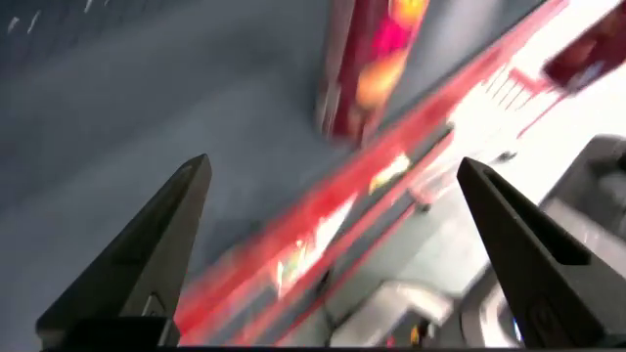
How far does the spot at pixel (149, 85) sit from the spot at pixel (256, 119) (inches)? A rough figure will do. The actual distance between the spot at pixel (256, 119) and the spot at pixel (149, 85) is close to 5 in.
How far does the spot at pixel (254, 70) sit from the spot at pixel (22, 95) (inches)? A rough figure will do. The actual distance between the spot at pixel (22, 95) and the spot at pixel (254, 70) is close to 9 in.
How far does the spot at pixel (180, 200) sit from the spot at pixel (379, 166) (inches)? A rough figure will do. The actual distance between the spot at pixel (379, 166) and the spot at pixel (180, 200) is close to 10 in.
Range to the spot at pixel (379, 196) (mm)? The distance between the lens and the spot at pixel (379, 196) is 772 mm.
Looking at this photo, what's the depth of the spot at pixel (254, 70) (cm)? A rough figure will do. The z-distance from the camera to the spot at pixel (254, 70) is 35 cm.
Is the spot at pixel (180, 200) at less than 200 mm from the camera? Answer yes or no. Yes.
